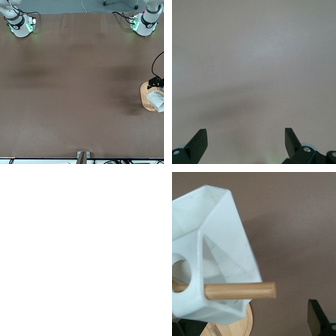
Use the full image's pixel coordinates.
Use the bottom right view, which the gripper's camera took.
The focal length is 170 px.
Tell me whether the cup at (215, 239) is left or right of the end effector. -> Left.
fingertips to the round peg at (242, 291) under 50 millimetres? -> No.
